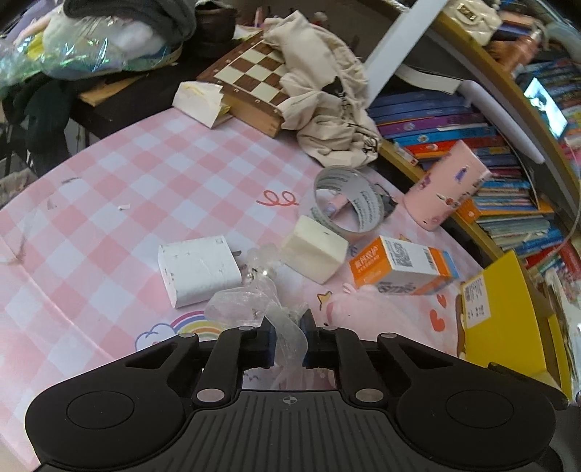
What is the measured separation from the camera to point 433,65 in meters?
0.50

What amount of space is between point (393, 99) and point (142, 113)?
45.9 cm

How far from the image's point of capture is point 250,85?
333 millimetres

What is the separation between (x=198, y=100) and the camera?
30.2cm

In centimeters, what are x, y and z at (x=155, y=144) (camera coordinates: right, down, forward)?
(-15.2, -12.0, 26.1)

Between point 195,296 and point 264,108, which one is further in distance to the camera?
point 264,108

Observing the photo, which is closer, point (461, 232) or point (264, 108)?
point (264, 108)

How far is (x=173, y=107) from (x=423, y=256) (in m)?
0.38

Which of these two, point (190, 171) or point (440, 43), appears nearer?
point (190, 171)

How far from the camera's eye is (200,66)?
333 millimetres

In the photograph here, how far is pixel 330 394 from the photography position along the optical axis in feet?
0.20

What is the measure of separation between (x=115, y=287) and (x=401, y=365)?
184mm

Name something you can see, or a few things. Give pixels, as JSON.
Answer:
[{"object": "crinkly clear plastic wrapper", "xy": [251, 301]}]

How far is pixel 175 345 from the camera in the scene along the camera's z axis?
8.4cm

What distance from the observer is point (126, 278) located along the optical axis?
0.17 meters

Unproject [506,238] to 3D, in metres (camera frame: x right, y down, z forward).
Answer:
(0.552, -0.034, 0.538)

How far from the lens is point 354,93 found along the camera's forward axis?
0.38 m

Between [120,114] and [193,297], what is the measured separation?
0.839 ft
